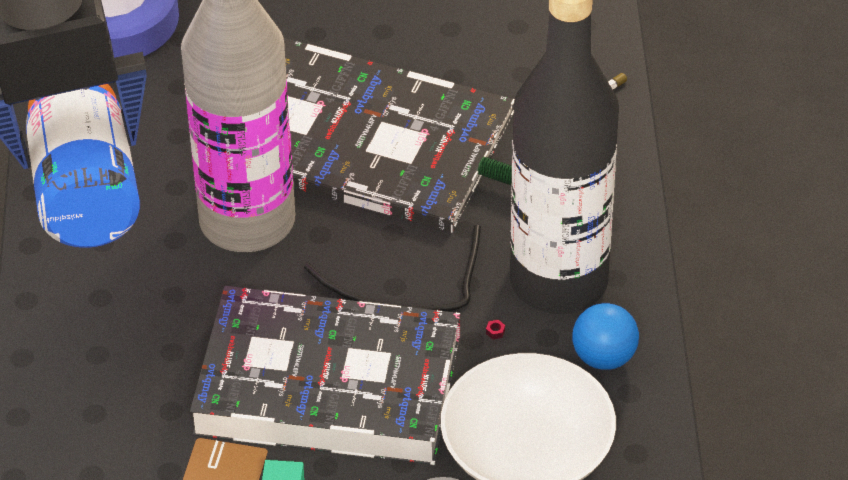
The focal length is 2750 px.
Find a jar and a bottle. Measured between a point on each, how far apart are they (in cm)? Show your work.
Jar: at (82, 167), depth: about 190.6 cm
Bottle: at (563, 170), depth: about 197.8 cm
Gap in the image plane: about 33.7 cm
Depth gap = 197.8 - 190.6 = 7.2 cm
Straight-line distance = sqrt(gap in the image plane^2 + depth gap^2) = sqrt(33.7^2 + 7.2^2) = 34.5 cm
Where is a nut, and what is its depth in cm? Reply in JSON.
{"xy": [493, 326], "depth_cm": 208.5}
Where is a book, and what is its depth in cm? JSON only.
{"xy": [388, 135], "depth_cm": 220.5}
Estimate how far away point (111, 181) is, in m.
1.91
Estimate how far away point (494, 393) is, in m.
2.03
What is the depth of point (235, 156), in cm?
206.1
